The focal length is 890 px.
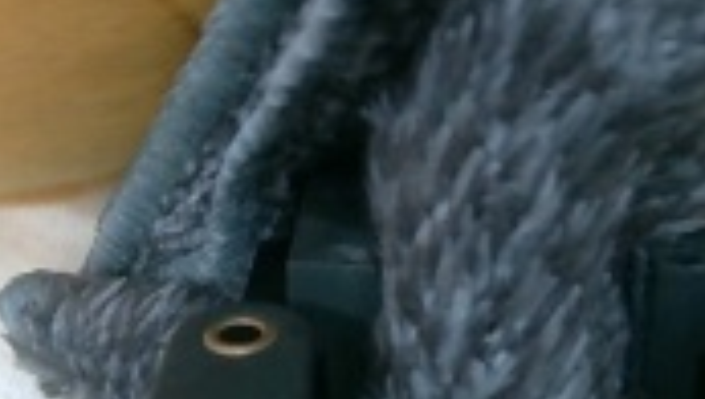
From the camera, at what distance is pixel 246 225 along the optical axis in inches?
3.48

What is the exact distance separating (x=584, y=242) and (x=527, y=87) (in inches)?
0.51

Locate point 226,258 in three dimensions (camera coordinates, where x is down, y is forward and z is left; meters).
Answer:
(0.006, 0.090, 0.013)

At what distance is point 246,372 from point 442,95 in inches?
1.01

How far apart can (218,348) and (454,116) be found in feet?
0.086

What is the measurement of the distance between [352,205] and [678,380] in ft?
0.106

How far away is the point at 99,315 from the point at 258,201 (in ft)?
0.068

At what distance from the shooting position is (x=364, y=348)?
0.076 metres

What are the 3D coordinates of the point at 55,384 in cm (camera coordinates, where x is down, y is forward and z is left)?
(2.1, 10.5, 3.4)

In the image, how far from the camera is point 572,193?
0.066 metres

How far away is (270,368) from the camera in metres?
0.068

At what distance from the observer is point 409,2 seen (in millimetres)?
69

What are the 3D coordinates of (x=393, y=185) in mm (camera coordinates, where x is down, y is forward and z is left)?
(-1, 71, -3)

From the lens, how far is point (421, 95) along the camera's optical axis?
7.0 cm

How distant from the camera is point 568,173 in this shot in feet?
0.214

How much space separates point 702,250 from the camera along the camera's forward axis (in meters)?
0.075

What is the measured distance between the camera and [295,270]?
76 millimetres

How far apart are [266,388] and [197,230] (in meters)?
0.027
